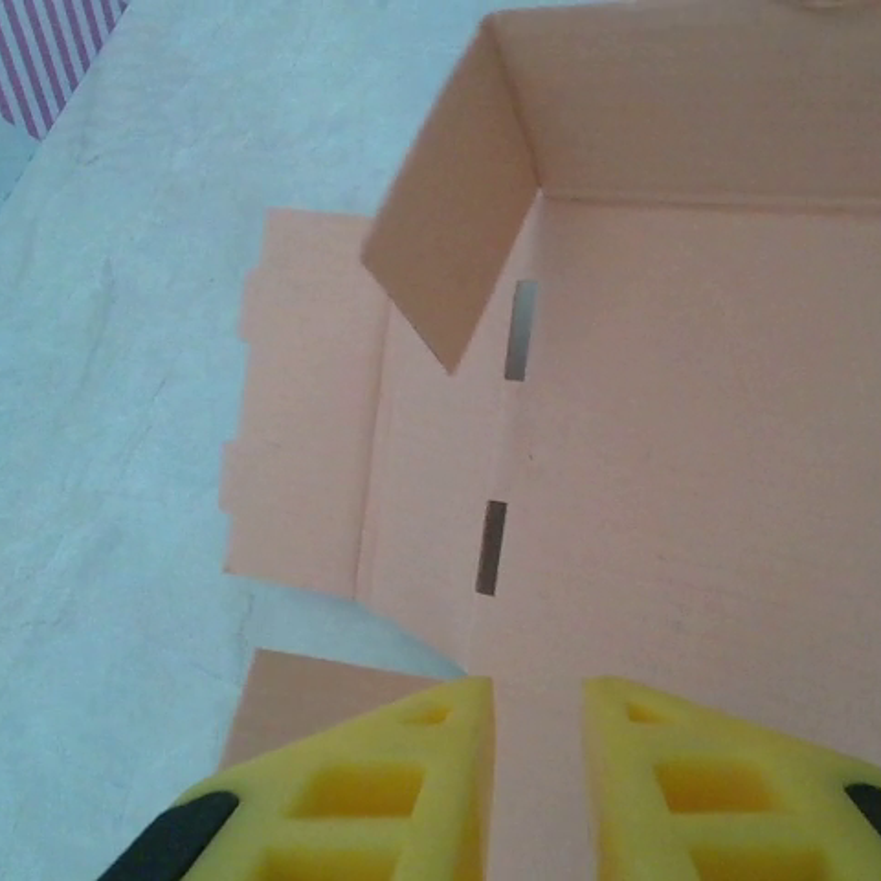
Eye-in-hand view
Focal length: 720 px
Question: Quick one: fingertip distance to the box at (791, 476)?
Answer: 2.5 in

